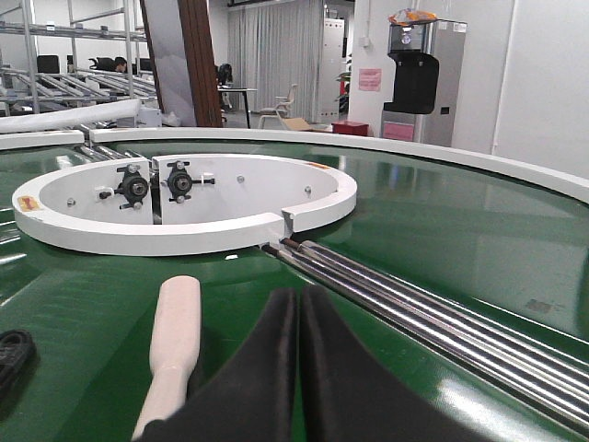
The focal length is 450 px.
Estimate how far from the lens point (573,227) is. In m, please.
I'd estimate 0.824 m.
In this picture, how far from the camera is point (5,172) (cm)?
Its depth is about 108.2 cm.
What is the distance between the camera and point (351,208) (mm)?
About 835 mm from the camera.
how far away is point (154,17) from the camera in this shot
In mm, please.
I'd say 2197 mm.
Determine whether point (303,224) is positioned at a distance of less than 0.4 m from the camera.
Nope
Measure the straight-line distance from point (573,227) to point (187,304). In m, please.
0.730 m
